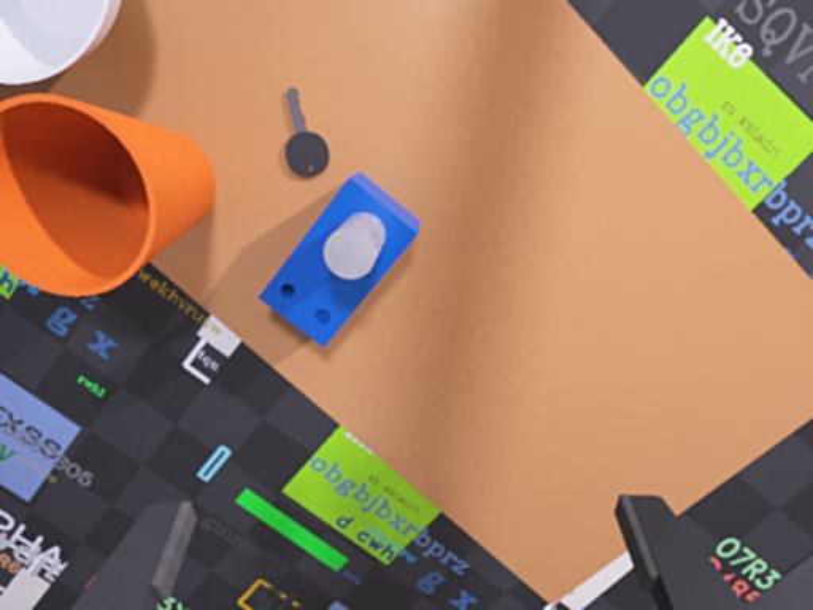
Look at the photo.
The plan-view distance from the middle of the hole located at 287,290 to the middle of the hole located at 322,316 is 0.025 m.
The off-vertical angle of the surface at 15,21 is 32 deg.
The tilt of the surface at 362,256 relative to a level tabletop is 0 deg.
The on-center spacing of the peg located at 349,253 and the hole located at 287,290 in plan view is 0.056 m.
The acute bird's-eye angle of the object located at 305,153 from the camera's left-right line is 89 deg.
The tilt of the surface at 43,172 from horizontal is 82 deg.
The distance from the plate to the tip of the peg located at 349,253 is 0.053 m.
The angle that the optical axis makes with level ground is 73 deg.
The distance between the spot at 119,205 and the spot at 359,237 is 0.183 m.
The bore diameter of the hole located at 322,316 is 0.010 m.
